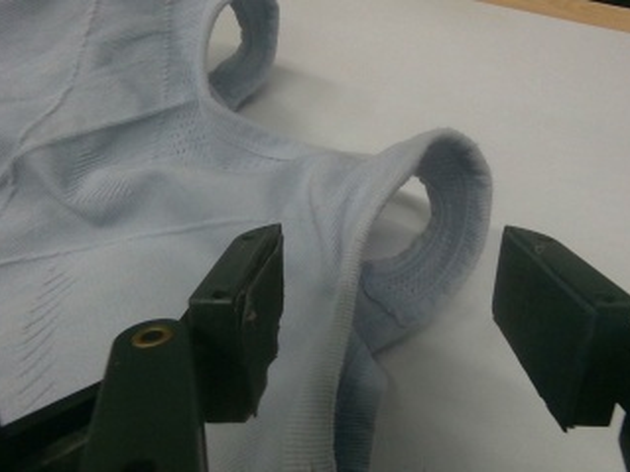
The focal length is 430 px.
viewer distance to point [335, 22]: 338mm
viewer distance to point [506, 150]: 245mm
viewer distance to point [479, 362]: 172mm
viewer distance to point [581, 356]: 68mm
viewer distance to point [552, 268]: 77mm
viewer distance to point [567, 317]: 71mm
